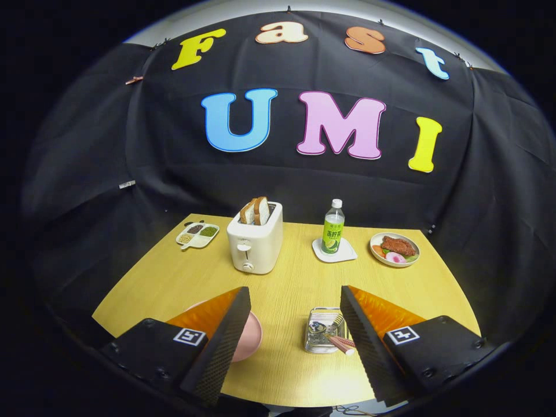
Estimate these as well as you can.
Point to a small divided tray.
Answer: <198, 235>
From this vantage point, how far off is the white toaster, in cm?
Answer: 48.9
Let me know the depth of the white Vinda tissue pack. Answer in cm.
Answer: can't see any white Vinda tissue pack
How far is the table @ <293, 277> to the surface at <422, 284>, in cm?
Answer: 41.5
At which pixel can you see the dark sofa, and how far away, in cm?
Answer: not in frame
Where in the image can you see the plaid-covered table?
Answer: plaid-covered table not found
